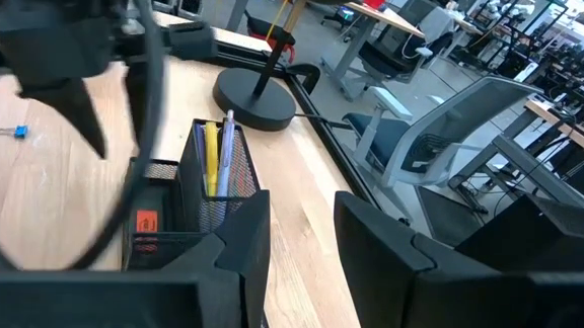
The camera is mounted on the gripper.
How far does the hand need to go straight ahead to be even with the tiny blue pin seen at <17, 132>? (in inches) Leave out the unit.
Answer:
9.1
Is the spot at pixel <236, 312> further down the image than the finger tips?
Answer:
yes
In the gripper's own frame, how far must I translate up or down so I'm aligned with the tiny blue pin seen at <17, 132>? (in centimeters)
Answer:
down: 5.0
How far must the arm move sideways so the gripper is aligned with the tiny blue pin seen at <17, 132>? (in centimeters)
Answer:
left: 27.8
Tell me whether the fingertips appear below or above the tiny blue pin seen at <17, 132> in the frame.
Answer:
below
